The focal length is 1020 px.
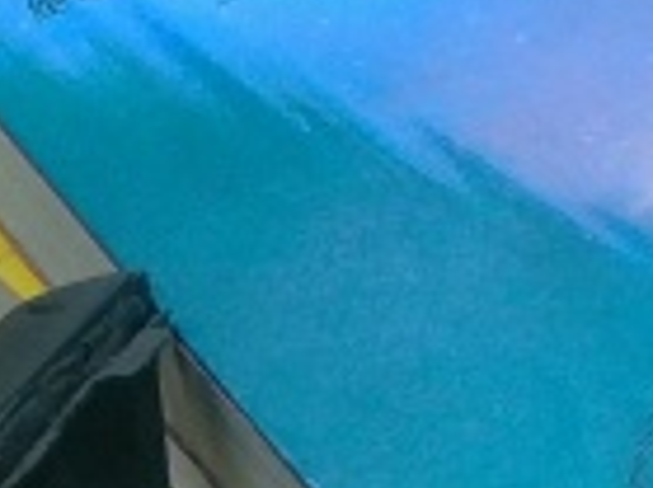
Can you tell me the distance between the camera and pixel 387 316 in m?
0.095

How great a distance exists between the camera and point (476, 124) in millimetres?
109

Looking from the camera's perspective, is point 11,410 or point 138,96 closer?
point 11,410

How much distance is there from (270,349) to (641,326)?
0.035 meters

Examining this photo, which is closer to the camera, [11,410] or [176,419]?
[11,410]

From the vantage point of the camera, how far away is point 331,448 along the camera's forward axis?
0.087m

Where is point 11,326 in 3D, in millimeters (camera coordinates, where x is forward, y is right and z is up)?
(83, -24, -6)

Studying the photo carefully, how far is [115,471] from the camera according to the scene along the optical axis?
0.266 ft

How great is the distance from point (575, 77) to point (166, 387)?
0.186 feet

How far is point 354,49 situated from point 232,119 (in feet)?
0.059

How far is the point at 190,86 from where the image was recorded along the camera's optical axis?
109 mm

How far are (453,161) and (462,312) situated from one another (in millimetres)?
18

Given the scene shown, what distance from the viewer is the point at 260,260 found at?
0.320 ft

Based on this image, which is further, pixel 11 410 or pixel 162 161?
pixel 162 161

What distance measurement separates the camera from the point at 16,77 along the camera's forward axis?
10.9cm

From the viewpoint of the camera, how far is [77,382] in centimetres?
7.9

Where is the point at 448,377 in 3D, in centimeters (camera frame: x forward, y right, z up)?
(9.1, 1.1, -1.2)

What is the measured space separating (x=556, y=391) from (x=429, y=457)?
0.044 feet

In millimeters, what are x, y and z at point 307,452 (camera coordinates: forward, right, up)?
(87, -1, -18)

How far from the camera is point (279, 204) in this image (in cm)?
10.1
